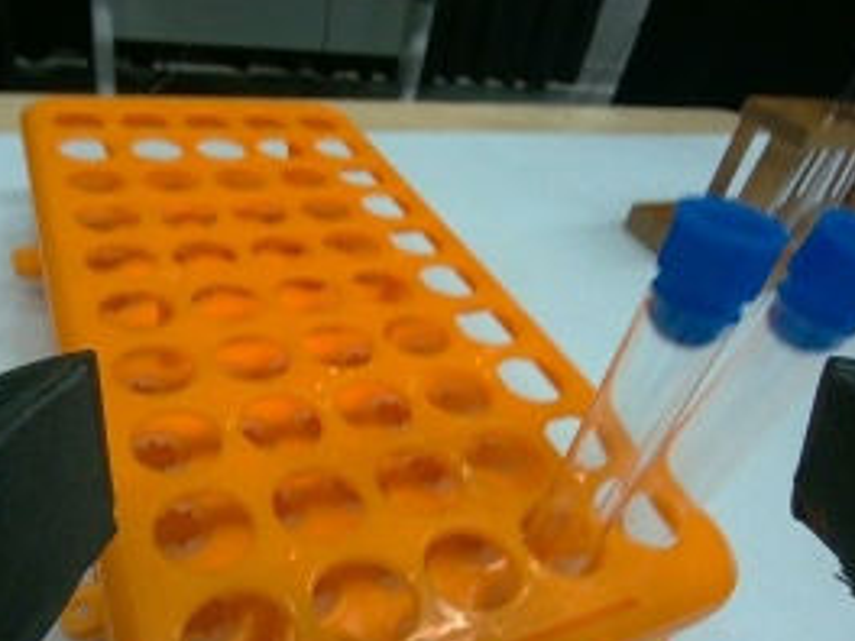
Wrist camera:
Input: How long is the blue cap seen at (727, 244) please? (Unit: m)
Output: 0.022 m.
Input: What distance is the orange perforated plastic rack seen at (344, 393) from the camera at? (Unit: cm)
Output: 16.6 cm.
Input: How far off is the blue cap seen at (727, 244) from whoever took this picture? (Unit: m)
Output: 0.097 m.
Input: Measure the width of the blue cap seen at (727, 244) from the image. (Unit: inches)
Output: 0.6 in.
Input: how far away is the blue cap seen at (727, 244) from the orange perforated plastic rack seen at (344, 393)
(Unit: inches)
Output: 3.6 in.
